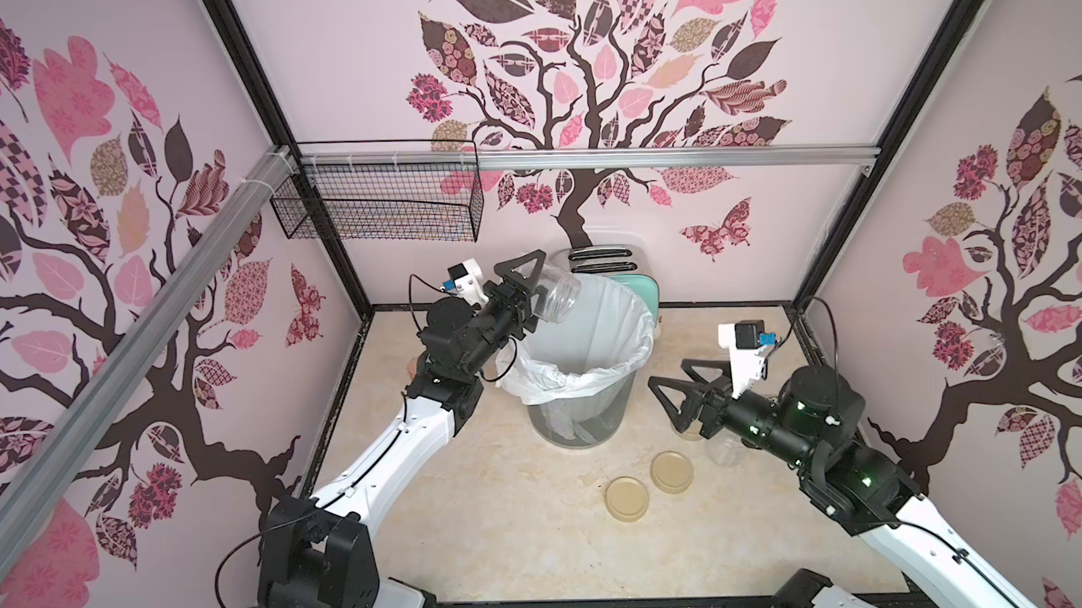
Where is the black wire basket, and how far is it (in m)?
(367, 190), 0.962 m
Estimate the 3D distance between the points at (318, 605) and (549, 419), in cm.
52.3
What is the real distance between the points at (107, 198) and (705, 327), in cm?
112.3
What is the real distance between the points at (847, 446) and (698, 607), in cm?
43.5
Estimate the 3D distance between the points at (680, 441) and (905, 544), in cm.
54.5
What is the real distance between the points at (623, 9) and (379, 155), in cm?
52.7
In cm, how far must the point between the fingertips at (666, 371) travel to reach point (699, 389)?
10.3
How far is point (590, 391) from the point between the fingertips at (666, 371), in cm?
16.0
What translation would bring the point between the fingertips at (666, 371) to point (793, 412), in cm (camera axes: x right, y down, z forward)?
10.1, 3.5, -15.5
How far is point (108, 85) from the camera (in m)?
0.57
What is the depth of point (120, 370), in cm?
55.2
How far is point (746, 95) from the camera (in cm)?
87.9
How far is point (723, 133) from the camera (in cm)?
93.7
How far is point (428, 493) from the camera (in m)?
0.91
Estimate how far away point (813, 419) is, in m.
0.47
